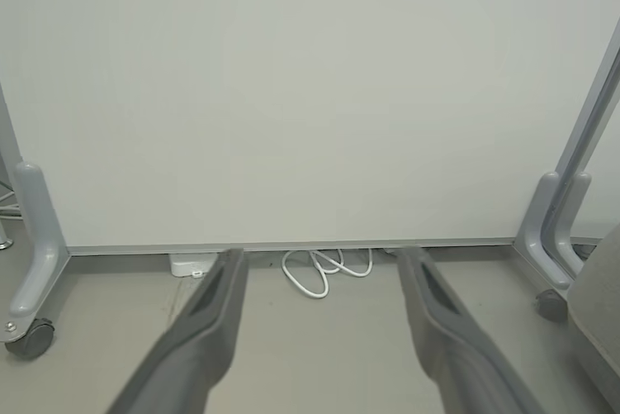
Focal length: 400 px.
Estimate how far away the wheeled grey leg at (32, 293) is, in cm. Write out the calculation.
Physical span ≈ 28.0 cm
Opposite edges: (26, 356), (45, 181)
Span in the image = √((45 − 26)² + (356 − 181)²) = 176 px
Distance from the camera = focal length × physical span / span in the image = 400 × 28.0 / 176 = 63.6 cm
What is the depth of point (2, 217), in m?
0.896
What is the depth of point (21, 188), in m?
0.640
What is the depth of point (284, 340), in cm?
69.6
